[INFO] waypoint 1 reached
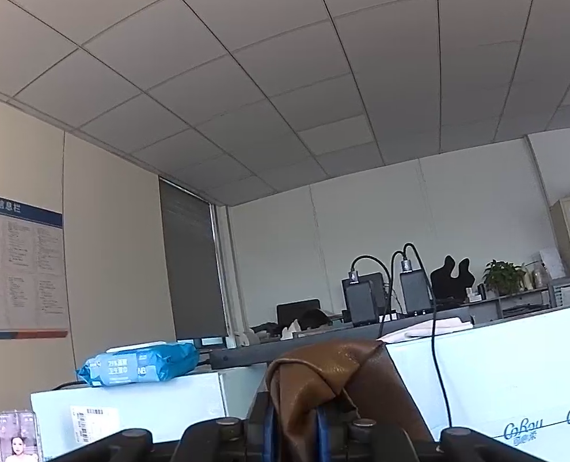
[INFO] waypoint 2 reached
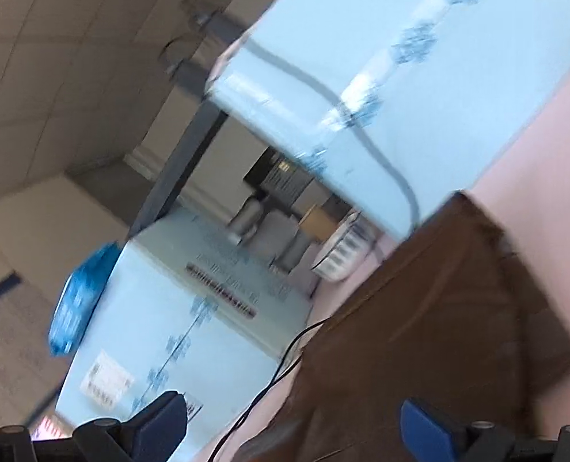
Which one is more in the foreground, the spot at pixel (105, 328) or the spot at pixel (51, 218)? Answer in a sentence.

Between the spot at pixel (105, 328) and the spot at pixel (51, 218), the one more in the foreground is the spot at pixel (105, 328).

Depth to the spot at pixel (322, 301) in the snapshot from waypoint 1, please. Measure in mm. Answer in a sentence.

From where the picture was taken, the spot at pixel (322, 301) in the snapshot from waypoint 1 is about 3863 millimeters away.

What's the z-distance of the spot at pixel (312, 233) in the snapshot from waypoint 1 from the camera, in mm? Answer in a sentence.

From where the picture was taken, the spot at pixel (312, 233) in the snapshot from waypoint 1 is about 4089 millimeters away.

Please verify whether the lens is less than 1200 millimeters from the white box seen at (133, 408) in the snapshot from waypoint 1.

yep

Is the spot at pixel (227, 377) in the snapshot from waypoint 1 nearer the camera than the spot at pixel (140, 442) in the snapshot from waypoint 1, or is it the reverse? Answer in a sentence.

Weighing the spot at pixel (227, 377) in the snapshot from waypoint 1 against the spot at pixel (140, 442) in the snapshot from waypoint 1 for camera distance, the nearer is the spot at pixel (140, 442) in the snapshot from waypoint 1.

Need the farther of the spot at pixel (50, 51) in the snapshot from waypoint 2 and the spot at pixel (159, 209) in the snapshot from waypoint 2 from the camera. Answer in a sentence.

Between the spot at pixel (50, 51) in the snapshot from waypoint 2 and the spot at pixel (159, 209) in the snapshot from waypoint 2, the object deeper in the scene is the spot at pixel (50, 51) in the snapshot from waypoint 2.

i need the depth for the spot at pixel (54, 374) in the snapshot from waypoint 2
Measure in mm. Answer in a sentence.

The scene depth at the spot at pixel (54, 374) in the snapshot from waypoint 2 is 1985 millimeters.

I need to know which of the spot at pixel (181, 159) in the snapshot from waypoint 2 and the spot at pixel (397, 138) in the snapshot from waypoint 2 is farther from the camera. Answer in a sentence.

Comparing the spot at pixel (397, 138) in the snapshot from waypoint 2 and the spot at pixel (181, 159) in the snapshot from waypoint 2, the more distant object is the spot at pixel (181, 159) in the snapshot from waypoint 2.

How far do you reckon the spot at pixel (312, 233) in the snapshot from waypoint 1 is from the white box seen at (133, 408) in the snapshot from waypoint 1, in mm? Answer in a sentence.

The direct distance between the spot at pixel (312, 233) in the snapshot from waypoint 1 and the white box seen at (133, 408) in the snapshot from waypoint 1 works out to 3516 millimeters.

